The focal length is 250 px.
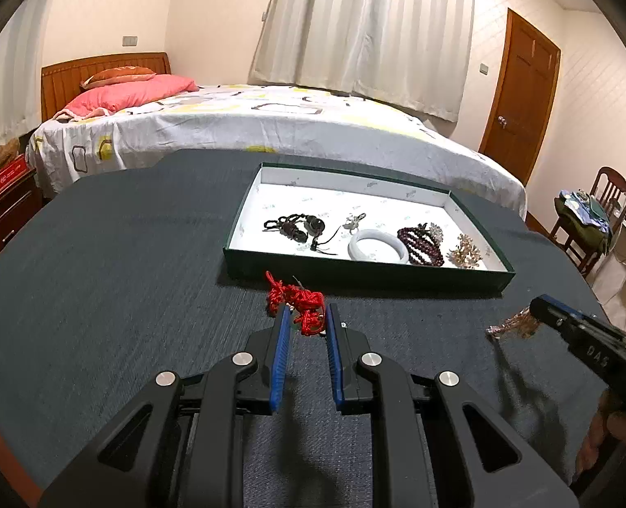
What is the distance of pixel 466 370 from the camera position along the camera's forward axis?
0.569 ft

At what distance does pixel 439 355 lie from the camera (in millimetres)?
186

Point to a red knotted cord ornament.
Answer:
(296, 301)

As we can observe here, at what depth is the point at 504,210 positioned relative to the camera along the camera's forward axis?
1.721ft

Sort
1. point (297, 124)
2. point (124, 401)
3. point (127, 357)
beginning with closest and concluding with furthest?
point (124, 401), point (127, 357), point (297, 124)

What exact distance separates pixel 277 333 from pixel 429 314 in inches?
7.13

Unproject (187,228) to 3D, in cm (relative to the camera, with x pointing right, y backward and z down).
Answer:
(-14.7, -27.0, -2.9)

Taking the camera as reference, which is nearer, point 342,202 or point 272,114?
point 342,202

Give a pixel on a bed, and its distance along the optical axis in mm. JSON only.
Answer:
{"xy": [227, 121], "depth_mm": 561}

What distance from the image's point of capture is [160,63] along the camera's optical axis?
1356 mm

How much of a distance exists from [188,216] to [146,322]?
160 mm

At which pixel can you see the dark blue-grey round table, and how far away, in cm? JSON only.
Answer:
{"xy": [104, 272], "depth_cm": 19.7}

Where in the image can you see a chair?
(618,176)

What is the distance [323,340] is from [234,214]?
19.7 centimetres

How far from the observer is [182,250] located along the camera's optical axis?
242mm

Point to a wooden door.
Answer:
(521, 96)

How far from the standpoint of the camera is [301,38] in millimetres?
1361

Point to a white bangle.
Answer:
(377, 246)

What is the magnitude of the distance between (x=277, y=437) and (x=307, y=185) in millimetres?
339

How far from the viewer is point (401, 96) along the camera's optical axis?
156.4 cm

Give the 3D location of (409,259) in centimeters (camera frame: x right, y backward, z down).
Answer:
(11.1, -27.7, 0.6)

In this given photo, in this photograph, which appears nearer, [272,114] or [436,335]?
[436,335]

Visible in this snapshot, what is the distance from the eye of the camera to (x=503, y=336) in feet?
0.67
